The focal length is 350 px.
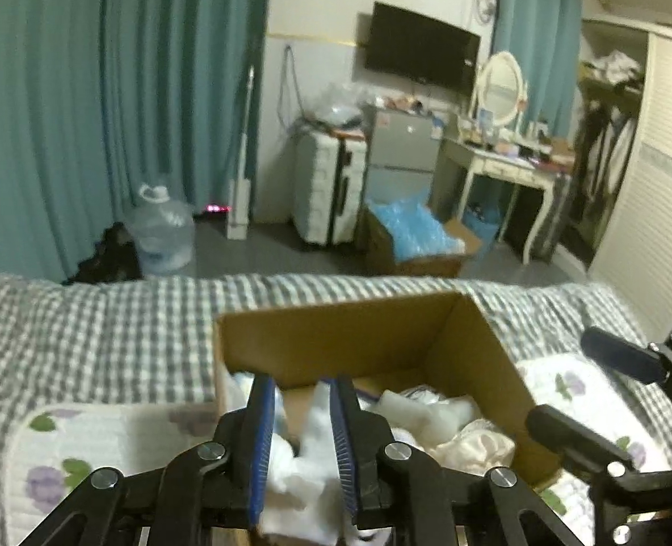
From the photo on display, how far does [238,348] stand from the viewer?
10.29 inches

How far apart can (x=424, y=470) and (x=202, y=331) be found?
0.347m

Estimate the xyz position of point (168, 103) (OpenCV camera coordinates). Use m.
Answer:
(-0.918, -0.990, 1.660)

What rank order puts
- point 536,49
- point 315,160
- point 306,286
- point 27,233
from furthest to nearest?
1. point 536,49
2. point 315,160
3. point 27,233
4. point 306,286

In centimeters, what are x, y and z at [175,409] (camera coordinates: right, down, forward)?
(-14.8, 12.6, 28.3)

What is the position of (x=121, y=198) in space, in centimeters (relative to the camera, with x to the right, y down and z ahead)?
(-128.3, -48.0, 181.1)

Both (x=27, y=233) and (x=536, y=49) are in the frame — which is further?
(x=536, y=49)

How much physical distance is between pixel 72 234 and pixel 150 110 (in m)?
0.850

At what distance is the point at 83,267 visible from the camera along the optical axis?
4.666ft

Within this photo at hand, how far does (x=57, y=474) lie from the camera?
18.7cm

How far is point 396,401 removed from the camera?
22.8 centimetres

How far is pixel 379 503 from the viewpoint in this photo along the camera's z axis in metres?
0.063

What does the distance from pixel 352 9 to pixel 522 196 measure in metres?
1.709

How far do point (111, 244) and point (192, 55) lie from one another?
3.726ft

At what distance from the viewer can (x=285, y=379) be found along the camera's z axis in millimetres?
303

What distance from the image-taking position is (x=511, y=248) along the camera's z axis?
7.910ft

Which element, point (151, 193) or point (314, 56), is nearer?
point (151, 193)

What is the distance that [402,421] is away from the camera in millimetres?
225

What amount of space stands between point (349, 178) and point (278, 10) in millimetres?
1062

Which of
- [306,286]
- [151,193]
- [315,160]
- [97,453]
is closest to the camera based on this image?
[97,453]

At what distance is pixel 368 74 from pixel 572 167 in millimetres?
1528

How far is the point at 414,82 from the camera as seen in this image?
187.3cm

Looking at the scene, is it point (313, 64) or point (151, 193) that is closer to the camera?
point (151, 193)
